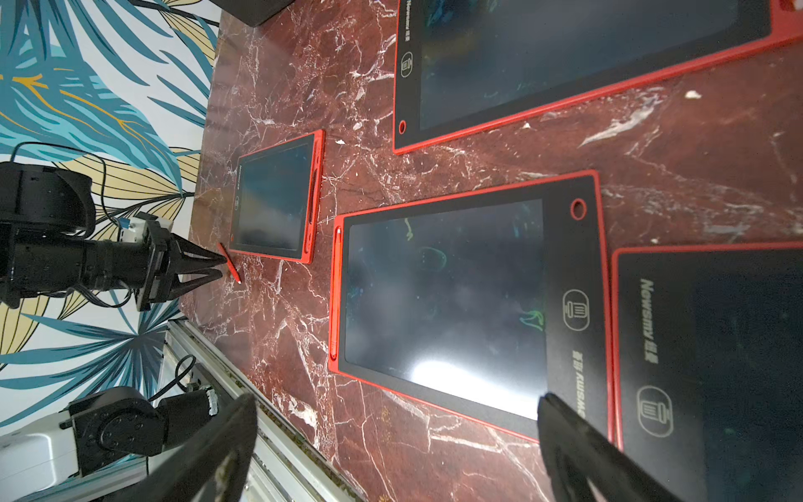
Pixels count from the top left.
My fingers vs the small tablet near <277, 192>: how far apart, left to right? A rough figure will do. Left 16 cm
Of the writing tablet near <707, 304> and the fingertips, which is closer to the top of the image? The writing tablet near <707, 304>
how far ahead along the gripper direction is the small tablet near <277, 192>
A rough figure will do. Approx. 30 cm
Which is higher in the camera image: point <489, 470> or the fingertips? The fingertips
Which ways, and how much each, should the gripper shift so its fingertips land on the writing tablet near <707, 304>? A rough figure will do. Right 14 cm, up 1 cm, forward 4 cm
